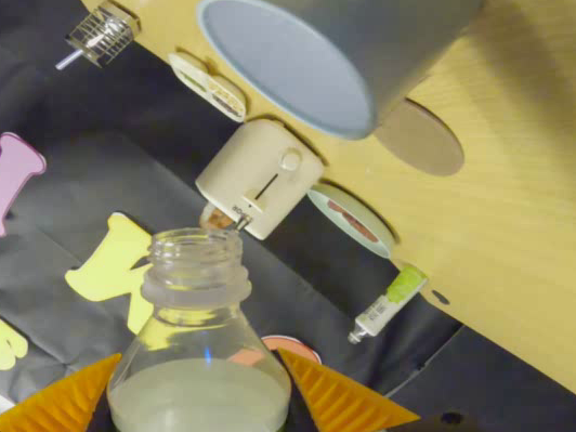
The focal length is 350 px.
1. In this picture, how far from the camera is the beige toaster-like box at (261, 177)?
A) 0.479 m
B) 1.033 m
A
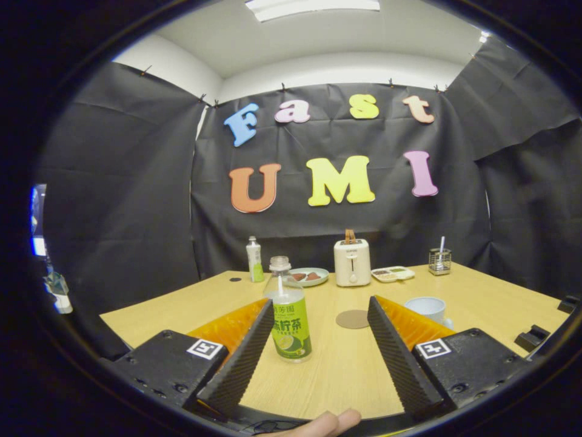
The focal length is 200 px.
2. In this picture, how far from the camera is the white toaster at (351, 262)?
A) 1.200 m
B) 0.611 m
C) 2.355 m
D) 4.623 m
B
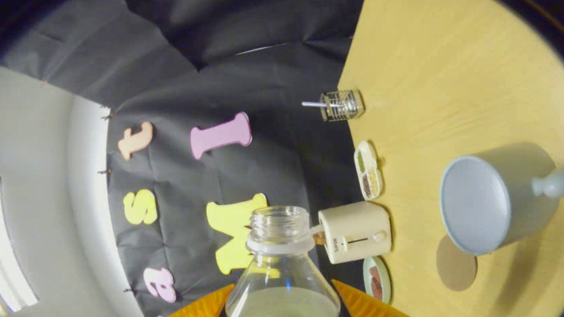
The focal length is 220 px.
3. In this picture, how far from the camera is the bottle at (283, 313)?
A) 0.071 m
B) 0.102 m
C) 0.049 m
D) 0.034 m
A
